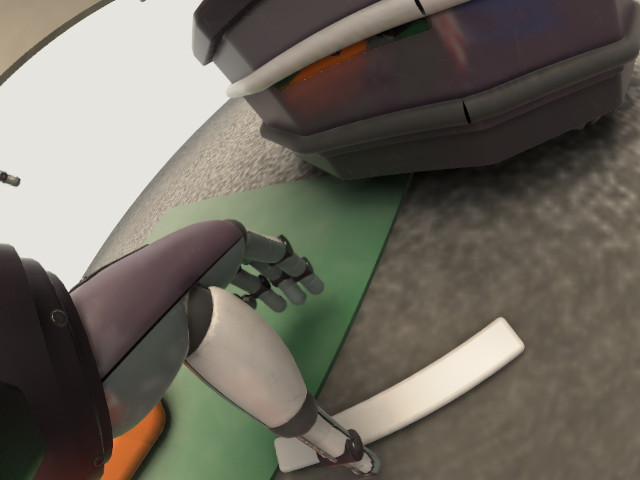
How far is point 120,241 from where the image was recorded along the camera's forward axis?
123.6 centimetres

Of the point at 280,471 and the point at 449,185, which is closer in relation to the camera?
the point at 280,471

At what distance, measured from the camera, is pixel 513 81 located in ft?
0.438

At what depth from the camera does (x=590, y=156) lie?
6.67 inches

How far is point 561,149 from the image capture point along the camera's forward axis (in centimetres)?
19.4

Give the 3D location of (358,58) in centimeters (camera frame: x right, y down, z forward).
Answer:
(2.6, -12.2, 16.8)

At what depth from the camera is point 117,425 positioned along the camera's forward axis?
4.6cm

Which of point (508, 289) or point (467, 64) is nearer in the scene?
point (467, 64)

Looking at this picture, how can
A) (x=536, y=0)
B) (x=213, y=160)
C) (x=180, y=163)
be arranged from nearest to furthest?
(x=536, y=0) → (x=213, y=160) → (x=180, y=163)

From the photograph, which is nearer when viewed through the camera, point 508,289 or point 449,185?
point 508,289

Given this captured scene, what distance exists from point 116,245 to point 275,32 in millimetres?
1507

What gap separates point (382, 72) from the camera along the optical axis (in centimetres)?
16.9

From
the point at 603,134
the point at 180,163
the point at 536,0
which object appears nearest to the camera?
the point at 536,0

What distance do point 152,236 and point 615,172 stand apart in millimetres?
988

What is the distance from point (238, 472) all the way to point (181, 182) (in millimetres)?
1089

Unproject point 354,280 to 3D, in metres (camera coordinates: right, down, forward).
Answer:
(0.029, 0.034, 0.243)

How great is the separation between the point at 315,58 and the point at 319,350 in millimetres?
213

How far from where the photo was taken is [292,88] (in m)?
0.214

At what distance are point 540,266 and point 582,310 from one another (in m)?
0.044

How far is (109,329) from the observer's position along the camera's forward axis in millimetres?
49

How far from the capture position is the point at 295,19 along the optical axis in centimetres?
15.7

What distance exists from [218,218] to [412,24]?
0.468m

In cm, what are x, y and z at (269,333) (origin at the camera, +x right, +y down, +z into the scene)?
(-1.6, 3.0, 8.8)
